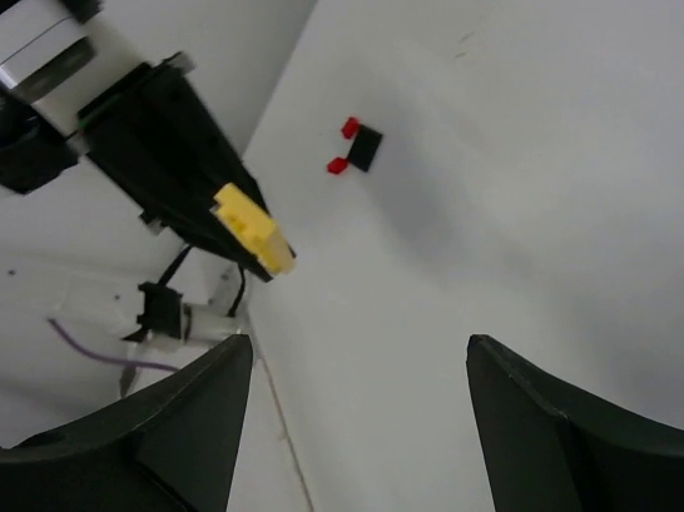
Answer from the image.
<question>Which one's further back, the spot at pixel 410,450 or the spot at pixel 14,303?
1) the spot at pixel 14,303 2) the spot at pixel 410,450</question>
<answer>1</answer>
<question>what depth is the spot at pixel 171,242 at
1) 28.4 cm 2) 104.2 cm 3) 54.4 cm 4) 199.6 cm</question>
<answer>2</answer>
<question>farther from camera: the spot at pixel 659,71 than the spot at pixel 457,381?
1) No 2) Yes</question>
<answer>1</answer>
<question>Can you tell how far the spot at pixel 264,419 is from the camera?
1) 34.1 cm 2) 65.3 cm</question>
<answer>2</answer>
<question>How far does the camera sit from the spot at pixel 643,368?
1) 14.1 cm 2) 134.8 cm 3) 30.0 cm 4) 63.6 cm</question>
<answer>3</answer>
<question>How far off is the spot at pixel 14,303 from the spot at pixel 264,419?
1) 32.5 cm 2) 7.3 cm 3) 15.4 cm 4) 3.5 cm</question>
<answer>1</answer>
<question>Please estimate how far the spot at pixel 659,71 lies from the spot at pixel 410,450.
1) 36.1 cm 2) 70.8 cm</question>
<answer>1</answer>
